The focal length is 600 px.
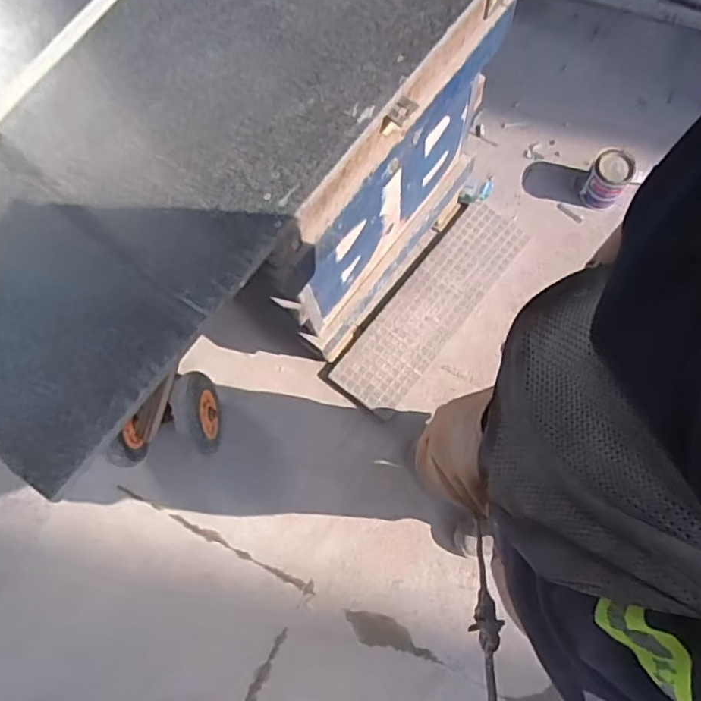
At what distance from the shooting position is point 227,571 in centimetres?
132.4

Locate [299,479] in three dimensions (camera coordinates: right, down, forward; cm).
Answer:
(-11.0, 29.5, 134.0)

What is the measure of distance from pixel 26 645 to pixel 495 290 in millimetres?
1273

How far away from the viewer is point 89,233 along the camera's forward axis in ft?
2.507

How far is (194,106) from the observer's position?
794 millimetres

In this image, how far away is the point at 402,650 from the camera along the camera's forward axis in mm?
1258

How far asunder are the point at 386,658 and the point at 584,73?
150.4 cm

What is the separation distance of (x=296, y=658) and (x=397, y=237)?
3.033 ft

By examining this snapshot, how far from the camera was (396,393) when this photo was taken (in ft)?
4.494

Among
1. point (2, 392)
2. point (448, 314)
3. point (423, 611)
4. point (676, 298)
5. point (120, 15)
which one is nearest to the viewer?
point (676, 298)

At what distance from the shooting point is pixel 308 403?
4.695 feet

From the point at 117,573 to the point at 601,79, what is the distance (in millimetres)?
1649

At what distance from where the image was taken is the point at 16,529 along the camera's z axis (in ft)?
4.449

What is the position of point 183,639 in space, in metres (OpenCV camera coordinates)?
(-0.355, 0.625, 1.283)

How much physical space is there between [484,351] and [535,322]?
108.4 centimetres

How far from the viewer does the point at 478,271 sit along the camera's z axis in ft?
4.662

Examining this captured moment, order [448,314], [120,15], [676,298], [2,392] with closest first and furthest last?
[676,298], [2,392], [120,15], [448,314]

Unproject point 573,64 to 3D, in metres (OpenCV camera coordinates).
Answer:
(0.574, -0.725, 1.525)

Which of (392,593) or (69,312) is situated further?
(392,593)

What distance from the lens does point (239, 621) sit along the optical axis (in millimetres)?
1290

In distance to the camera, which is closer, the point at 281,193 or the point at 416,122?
the point at 281,193

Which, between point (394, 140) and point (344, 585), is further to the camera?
point (344, 585)

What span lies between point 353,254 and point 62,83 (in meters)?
0.485
